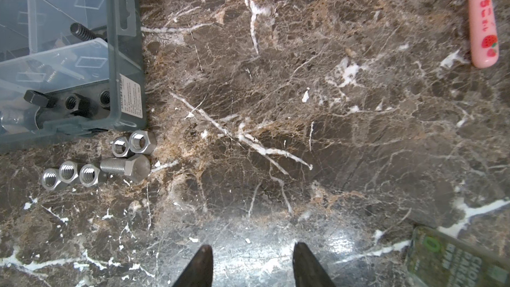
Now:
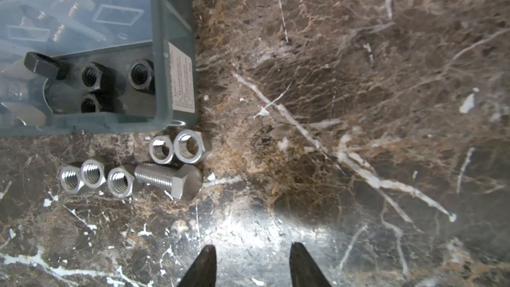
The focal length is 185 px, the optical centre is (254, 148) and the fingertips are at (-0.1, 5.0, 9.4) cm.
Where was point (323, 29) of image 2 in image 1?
[222, 62]
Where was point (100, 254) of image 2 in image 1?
[69, 242]
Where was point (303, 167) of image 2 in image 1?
[218, 147]
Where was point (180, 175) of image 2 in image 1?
[130, 159]
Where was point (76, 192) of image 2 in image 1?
[53, 189]
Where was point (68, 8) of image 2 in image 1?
[61, 60]
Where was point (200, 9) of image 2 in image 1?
[148, 56]
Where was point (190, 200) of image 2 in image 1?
[141, 182]
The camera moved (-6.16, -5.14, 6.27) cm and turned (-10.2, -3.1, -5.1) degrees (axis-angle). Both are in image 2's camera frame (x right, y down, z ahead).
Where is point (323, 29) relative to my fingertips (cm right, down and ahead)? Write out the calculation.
In image 1: (222, 62)
Lens distortion: small
Corrected for the turn = (222, 62) rotated by (10.2, 3.1, 5.1) degrees = (239, 16)
Shift in x = 239 - 323 = -84 px
Pixels from centre = 239 - 254 = -15 px
Depth = (focal length × move right - pixels from centre × move ahead) / shift = (185 × (-6.16) - (-15) × 6.27) / (-84) = (-1139.6 - (-94.05)) / (-84) = -1045.55 / (-84) = 12.4 cm
Right of the camera ≈ 4.7 cm
Down from the camera ≈ -7.5 cm
Offset = (right, down, depth) - fingertips = (4.7, -7.5, 12.4) - (-0.1, 5.0, 9.4) = (4.8, -12.5, 3.0) cm
If I closed now, would that point be between the fingertips? no
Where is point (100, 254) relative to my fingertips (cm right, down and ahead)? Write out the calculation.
In image 1: (69, 242)
Lens distortion: small
Corrected for the turn = (69, 242) rotated by (10.2, 3.1, 5.1) degrees = (93, 186)
Shift in y = 186 - 254 = -68 px
Pixels from centre = 186 - 148 = 38 px
Depth = (focal length × move down - pixels from centre × move ahead) / shift = (185 × (-5.14) - 38 × 6.27) / (-68) = (-950.9 - 238.26) / (-68) = -1189.16 / (-68) = 17.5 cm
Right of the camera ≈ -14.7 cm
Down from the camera ≈ 9.4 cm
Offset = (right, down, depth) - fingertips = (-14.7, 9.4, 17.5) - (-0.1, 5.0, 9.4) = (-14.6, 4.4, 8.1) cm
If I closed now, would that point be between the fingertips? no
